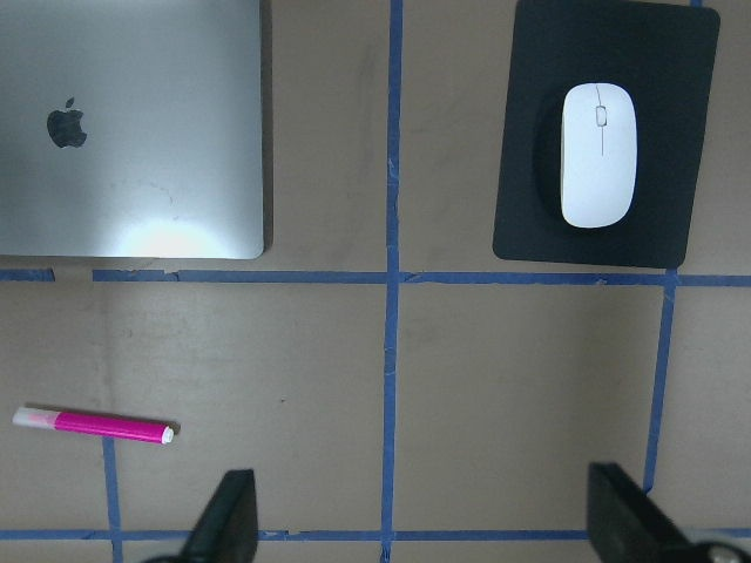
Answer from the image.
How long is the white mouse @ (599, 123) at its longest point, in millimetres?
Roughly 111 mm at its longest.
